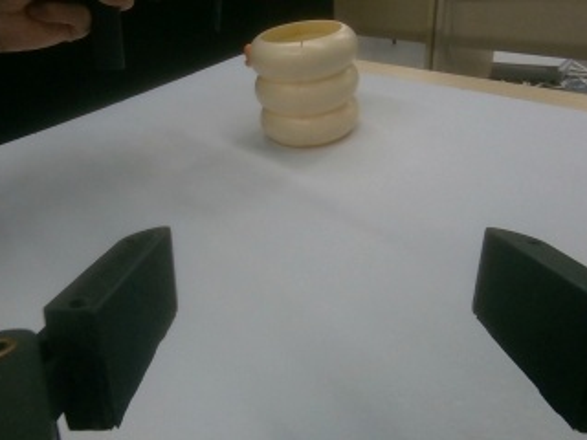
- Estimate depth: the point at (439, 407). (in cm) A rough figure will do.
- 19 cm
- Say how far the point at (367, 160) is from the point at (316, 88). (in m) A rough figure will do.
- 0.08 m
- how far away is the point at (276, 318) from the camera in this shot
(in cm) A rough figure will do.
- 24 cm
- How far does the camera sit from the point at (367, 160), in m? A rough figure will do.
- 0.37 m
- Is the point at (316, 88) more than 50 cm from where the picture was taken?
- no
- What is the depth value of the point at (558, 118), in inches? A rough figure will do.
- 15 in
